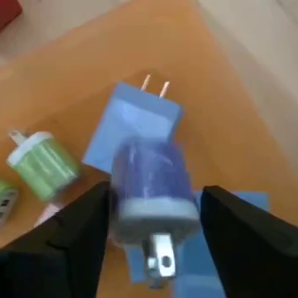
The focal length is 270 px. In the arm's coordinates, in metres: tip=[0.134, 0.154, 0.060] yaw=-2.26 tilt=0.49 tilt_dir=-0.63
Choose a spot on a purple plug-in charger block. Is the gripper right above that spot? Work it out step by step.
Purple plug-in charger block: at (150, 186)
Spot straight below the gripper: (157, 192)
Gap right in the picture ≈ -0.004 m
Gap up in the picture ≈ 0.003 m
Picture right, in the arm's axes = (cos(yaw), sin(yaw)) = (cos(-2.26), sin(-2.26)) = (-0.636, -0.772)
Picture up, in the arm's axes = (-sin(yaw), cos(yaw)) = (0.772, -0.636)
Move = gap right × picture right + gap up × picture up = -0.004 × (-0.636, -0.772) + 0.003 × (0.772, -0.636) = (0.005, 0.001) m
Target = tip + move = (0.134, 0.154) + (0.005, 0.001) = (0.139, 0.155) m
Distance to move = √(0.005² + 0.001²) = 0.005 m
Lined up (within 0.02 m)? 0.005 < 0.02, so yes
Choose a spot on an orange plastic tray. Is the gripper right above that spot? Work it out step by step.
Orange plastic tray: at (224, 108)
Spot straight below the gripper: (157, 192)
Gap right in the picture ≈ 0.053 m
Gap up in the picture ≈ 0.058 m
Picture right, in the arm's axes = (cos(yaw), sin(yaw)) = (cos(-2.26), sin(-2.26)) = (-0.636, -0.772)
Picture up, in the arm's axes = (-sin(yaw), cos(yaw)) = (0.772, -0.636)
Move = gap right × picture right + gap up × picture up = 0.053 × (-0.636, -0.772) + 0.058 × (0.772, -0.636) = (0.011, -0.078) m
Target = tip + move = (0.134, 0.154) + (0.011, -0.078) = (0.145, 0.076) m
Distance to move = √(0.011² + (-0.078)²) = 0.079 m
Lined up (within 0.02 m)? 0.079 ≥ 0.02, so no
